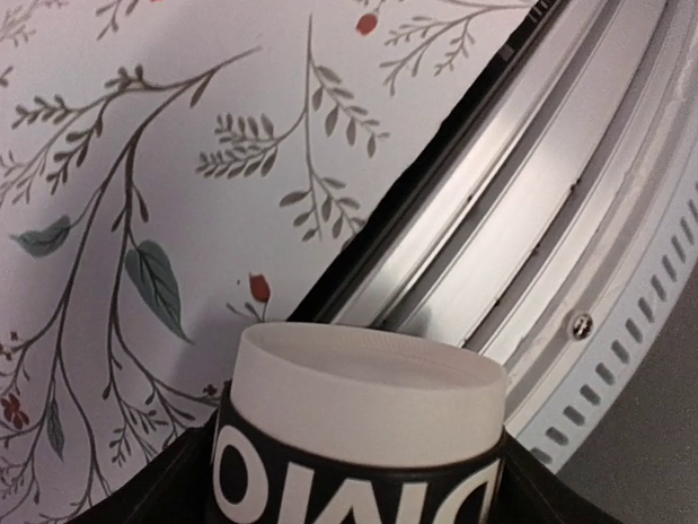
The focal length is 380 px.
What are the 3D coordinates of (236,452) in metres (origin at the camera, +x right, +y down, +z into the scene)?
(-0.021, 0.036, 0.065)

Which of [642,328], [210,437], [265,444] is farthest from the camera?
[642,328]

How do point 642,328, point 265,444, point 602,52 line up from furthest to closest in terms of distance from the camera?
point 642,328 → point 602,52 → point 265,444

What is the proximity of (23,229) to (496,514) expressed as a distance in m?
0.165

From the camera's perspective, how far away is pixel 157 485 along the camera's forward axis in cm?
6.3

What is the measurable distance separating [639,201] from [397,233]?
10.5 centimetres

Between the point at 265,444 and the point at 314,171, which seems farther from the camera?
the point at 314,171

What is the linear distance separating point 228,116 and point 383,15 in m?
0.058

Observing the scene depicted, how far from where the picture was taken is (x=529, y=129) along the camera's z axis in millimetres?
114

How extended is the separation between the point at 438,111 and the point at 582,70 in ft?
0.214

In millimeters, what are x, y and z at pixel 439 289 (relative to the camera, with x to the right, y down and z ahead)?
(28, 9, 118)

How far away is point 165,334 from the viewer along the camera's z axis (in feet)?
0.360

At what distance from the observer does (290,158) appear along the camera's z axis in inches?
4.20

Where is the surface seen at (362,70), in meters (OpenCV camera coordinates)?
(0.004, -0.057, 0.105)

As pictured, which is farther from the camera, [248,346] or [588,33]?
[588,33]

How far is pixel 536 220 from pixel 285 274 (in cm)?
8.4

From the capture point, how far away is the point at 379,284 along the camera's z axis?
0.380 ft

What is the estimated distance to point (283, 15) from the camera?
0.325ft

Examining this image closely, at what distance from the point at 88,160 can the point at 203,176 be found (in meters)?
0.040

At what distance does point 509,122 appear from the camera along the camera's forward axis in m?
0.113

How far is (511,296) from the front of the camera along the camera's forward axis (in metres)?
0.123

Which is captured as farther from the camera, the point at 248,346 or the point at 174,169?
the point at 174,169

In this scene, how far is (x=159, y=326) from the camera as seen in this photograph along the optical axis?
0.358ft
